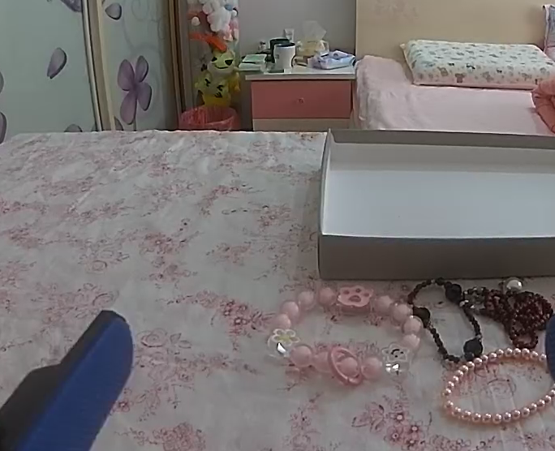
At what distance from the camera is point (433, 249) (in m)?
0.310

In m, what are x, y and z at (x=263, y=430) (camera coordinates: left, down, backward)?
(0.009, 0.101, -0.231)

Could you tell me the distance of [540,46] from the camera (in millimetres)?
2085

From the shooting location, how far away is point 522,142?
1.554 ft

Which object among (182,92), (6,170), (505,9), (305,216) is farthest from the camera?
(182,92)

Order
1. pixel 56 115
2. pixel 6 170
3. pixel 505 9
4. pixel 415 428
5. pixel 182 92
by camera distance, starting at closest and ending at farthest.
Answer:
pixel 415 428 → pixel 6 170 → pixel 56 115 → pixel 505 9 → pixel 182 92

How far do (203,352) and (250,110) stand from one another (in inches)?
79.44

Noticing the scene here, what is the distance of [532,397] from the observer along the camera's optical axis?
0.752ft

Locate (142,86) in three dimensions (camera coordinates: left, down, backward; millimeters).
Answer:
(580, -571, -1992)

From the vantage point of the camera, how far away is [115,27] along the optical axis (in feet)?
5.506

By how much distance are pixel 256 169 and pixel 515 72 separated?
1.678 meters

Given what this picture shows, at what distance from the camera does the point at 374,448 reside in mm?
216

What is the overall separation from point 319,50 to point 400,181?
1870mm

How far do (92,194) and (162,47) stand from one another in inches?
75.90

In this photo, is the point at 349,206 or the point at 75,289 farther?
the point at 349,206

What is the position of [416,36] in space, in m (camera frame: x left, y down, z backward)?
(-0.642, -0.882, -2.150)

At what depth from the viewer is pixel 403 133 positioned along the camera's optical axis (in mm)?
487

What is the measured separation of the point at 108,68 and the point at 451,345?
166.6 centimetres

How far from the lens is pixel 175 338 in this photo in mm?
290

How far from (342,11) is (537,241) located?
7.163 feet

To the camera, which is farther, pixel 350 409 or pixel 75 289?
pixel 75 289

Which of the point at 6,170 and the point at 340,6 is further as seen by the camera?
the point at 340,6

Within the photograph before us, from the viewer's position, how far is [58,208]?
1.451ft
